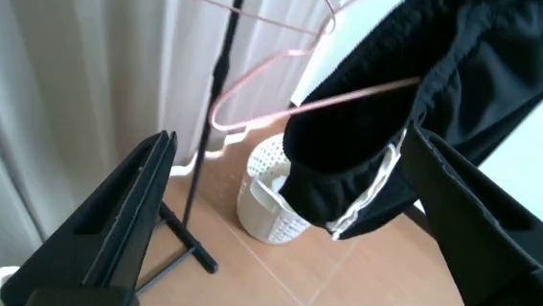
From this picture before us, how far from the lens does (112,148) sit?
1.016 metres

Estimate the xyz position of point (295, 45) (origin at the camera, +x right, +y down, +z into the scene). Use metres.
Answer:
(0.111, -0.511, 1.496)

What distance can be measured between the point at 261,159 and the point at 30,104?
90.5cm

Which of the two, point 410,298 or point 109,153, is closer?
point 109,153

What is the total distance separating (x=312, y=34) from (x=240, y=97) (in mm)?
491

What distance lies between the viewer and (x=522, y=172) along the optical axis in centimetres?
132.9

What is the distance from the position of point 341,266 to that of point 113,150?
106.9 cm

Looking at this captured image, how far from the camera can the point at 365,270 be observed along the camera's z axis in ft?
4.761

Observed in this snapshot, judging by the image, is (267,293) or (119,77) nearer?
(119,77)

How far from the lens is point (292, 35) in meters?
1.389

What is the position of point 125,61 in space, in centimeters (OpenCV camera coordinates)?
(-38.8, -24.3, 82.5)

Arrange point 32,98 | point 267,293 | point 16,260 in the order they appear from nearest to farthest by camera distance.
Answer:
point 32,98 → point 16,260 → point 267,293

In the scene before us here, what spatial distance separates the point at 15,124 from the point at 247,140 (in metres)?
1.164

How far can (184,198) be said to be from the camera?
141.7 cm

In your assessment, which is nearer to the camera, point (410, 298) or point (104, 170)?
point (104, 170)

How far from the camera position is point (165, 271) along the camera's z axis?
117.0cm

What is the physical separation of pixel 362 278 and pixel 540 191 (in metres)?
0.821

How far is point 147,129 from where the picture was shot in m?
1.025

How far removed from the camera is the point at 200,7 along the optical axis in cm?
88.5

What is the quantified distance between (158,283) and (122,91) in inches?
27.81

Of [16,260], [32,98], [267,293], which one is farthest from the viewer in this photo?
[267,293]

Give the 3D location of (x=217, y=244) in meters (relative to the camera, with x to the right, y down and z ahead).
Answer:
(-0.228, 0.384, 1.323)

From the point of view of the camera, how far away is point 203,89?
3.767ft
